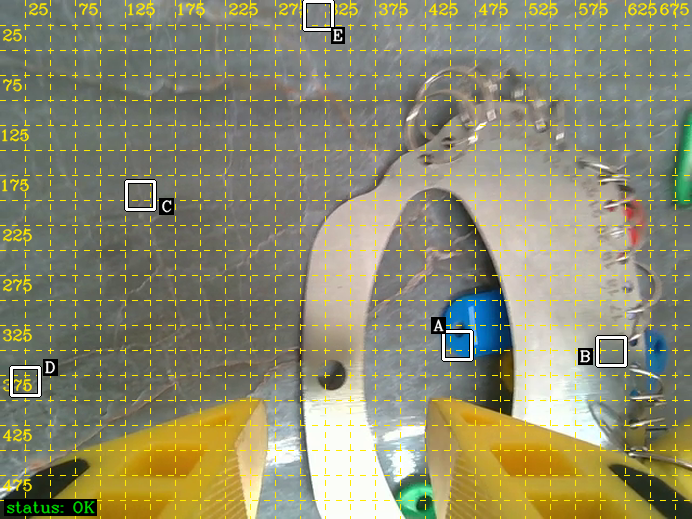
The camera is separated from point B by 14.7 centimetres.
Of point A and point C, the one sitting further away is point A.
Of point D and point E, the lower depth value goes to point D.
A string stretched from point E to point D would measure 12.8 centimetres.
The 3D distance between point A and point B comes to 5.3 centimetres.
